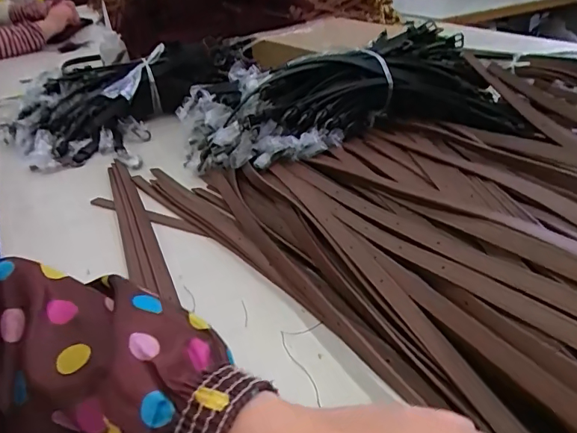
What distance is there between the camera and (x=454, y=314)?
12.85 inches

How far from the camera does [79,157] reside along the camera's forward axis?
0.711 metres

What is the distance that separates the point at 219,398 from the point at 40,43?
1.676 m

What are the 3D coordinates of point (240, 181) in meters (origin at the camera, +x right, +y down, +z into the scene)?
(-0.062, -0.045, 0.591)

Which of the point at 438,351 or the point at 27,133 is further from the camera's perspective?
the point at 27,133

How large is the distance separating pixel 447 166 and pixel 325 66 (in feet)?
0.858

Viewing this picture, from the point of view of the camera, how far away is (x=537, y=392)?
256 millimetres

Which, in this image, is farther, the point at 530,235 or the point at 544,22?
the point at 544,22

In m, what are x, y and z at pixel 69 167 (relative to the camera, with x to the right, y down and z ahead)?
(-0.332, -0.074, 0.701)

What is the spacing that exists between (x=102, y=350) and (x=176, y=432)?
5.9cm

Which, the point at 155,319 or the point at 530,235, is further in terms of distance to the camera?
the point at 530,235

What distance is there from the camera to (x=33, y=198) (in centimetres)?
66.3

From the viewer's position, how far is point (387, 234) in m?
0.417

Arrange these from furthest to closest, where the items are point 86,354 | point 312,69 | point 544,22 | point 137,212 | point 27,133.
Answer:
1. point 544,22
2. point 27,133
3. point 312,69
4. point 137,212
5. point 86,354

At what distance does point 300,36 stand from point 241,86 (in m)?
0.454

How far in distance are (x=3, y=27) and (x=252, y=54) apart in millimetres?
1083

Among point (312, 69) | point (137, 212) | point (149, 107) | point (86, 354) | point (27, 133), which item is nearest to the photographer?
point (86, 354)

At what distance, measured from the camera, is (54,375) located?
234 millimetres

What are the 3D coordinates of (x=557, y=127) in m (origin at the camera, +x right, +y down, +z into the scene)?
(0.352, -0.117, 0.606)

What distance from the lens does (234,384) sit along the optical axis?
0.224m

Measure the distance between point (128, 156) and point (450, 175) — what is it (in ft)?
1.535

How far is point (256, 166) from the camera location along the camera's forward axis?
0.570 m

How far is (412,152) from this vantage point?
545 millimetres
